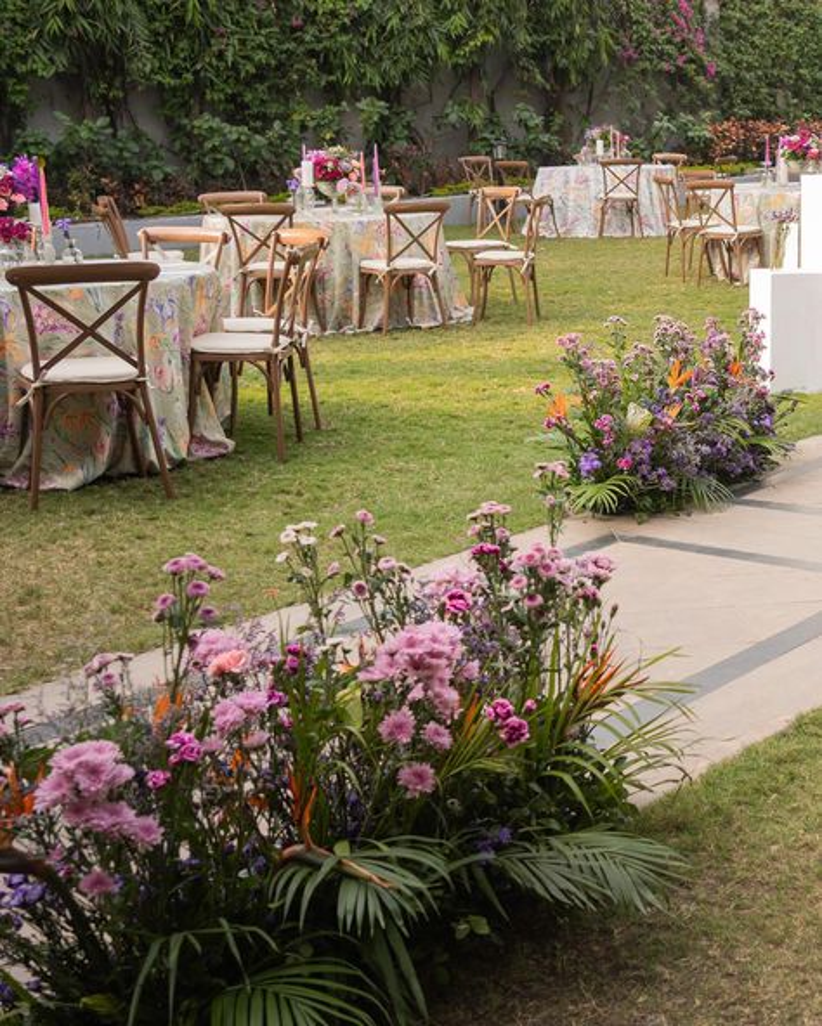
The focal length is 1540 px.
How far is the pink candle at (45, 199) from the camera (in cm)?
636.3
